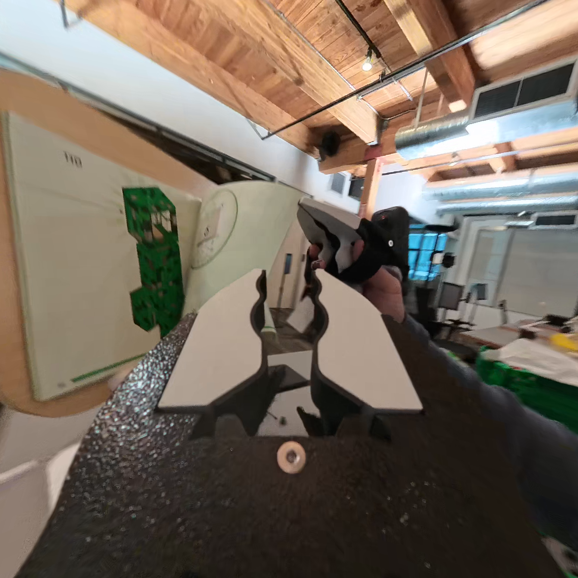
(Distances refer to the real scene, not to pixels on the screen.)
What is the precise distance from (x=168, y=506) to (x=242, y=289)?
0.248ft

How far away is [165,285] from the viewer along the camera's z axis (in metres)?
0.249

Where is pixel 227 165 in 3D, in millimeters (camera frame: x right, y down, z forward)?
(-978, -1969, 3854)

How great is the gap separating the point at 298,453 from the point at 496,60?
13.506 ft

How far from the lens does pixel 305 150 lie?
4510 millimetres

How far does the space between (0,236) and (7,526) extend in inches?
10.80

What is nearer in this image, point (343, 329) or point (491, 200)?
point (343, 329)

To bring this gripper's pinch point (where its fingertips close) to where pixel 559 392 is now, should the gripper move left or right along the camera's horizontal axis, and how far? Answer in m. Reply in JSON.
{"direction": "right", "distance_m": 0.622}

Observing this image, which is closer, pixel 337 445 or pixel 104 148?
pixel 337 445

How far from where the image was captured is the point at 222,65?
130.59 inches

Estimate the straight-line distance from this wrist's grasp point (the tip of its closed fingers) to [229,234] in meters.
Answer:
0.111

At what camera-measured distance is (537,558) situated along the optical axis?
41 mm

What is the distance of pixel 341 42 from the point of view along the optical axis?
8.704 feet

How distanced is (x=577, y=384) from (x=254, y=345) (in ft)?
2.611

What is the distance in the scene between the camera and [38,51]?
7.906 ft

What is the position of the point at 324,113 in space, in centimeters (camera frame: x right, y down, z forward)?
(58.5, -284.6, 394.2)

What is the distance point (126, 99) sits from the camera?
2890 mm

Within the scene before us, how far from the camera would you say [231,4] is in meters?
2.213

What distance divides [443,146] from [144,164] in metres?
3.508

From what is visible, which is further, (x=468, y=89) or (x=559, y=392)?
(x=468, y=89)

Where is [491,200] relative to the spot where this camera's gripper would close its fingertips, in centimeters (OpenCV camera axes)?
(394.1, -172.5, 458.5)

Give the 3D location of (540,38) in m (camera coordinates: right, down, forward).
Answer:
(2.348, -2.337, 2.264)

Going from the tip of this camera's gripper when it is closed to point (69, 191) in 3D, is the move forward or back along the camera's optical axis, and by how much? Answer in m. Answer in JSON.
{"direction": "forward", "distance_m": 0.032}

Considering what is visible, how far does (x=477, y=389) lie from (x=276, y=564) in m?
0.287

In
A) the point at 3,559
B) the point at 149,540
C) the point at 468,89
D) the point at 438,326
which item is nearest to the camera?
the point at 149,540

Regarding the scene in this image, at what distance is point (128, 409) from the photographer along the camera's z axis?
0.202 ft

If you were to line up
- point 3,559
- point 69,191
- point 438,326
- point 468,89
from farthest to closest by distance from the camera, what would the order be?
point 468,89 → point 438,326 → point 3,559 → point 69,191
